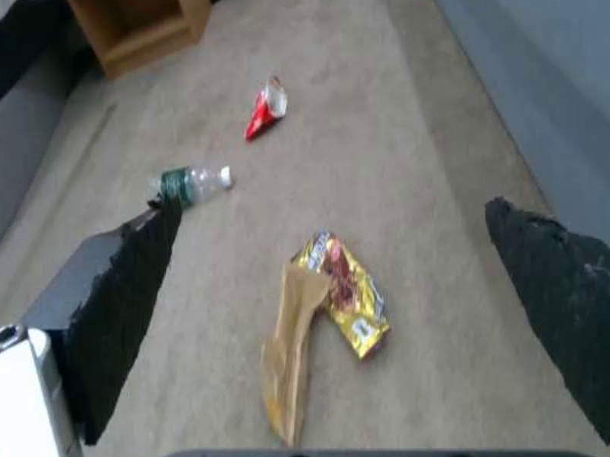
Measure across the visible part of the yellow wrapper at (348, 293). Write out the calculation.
Real size ≈ 18.5 cm
Edge pixels: (311, 239), (381, 341)
Size in the image = √((381 − 311)² + (341 − 239)²) = 124 px
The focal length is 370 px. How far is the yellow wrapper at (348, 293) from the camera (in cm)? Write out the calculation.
Depth = focal length × real size ÷ size in the image = 370 × 18.5 ÷ 124 = 55.2 cm
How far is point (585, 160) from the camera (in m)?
0.399
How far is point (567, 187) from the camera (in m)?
0.458
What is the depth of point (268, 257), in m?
0.648
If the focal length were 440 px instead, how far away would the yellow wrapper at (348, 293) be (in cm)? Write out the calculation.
Depth = focal length × real size ÷ size in the image = 440 × 18.5 ÷ 124 = 65.6 cm
